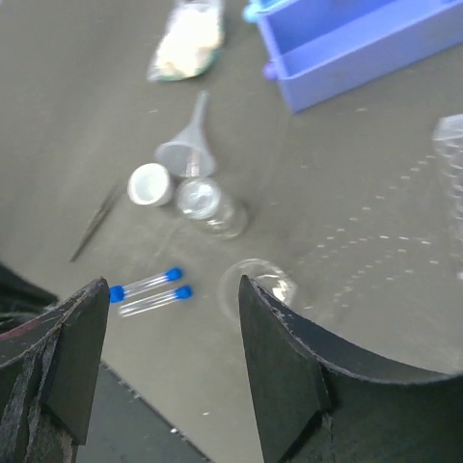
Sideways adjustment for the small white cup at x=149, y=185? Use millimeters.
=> left: 32
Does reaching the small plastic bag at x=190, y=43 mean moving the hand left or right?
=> right
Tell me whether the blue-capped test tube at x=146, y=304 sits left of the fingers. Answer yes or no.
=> yes
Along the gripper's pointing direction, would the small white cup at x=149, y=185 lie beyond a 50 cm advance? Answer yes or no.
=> no
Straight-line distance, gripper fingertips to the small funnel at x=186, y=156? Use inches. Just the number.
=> 11.3
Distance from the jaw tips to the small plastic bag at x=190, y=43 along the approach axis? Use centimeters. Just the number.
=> 36.0
